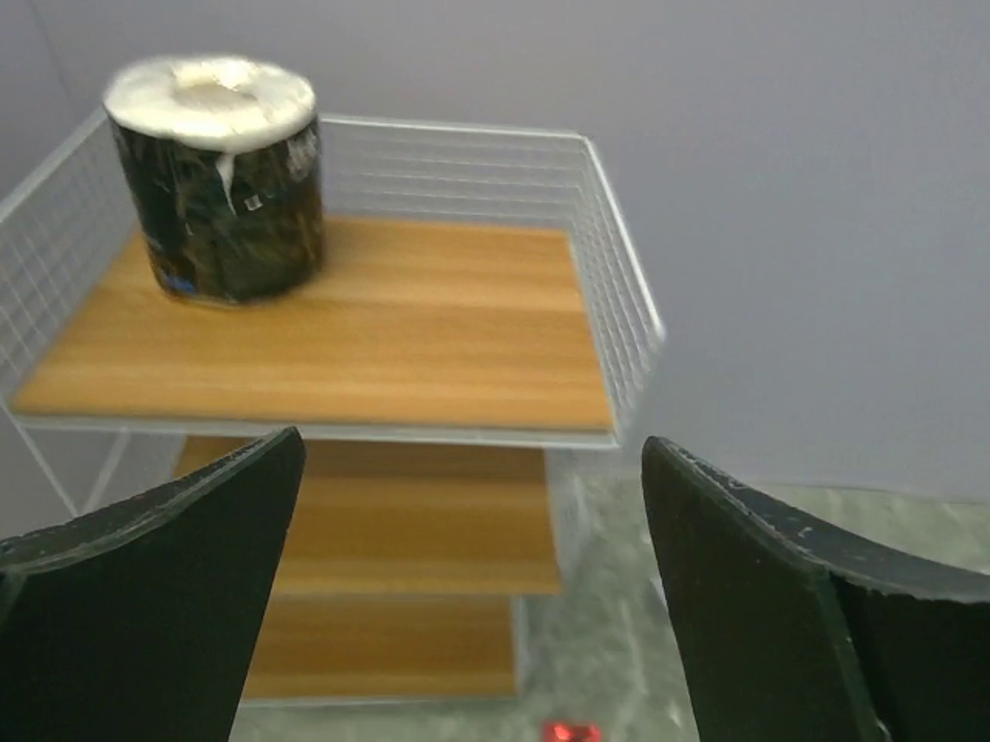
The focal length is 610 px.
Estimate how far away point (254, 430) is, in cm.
29.5
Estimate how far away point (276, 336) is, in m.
0.33
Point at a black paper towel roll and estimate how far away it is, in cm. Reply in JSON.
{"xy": [214, 132], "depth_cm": 27.7}
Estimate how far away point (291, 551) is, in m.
0.42
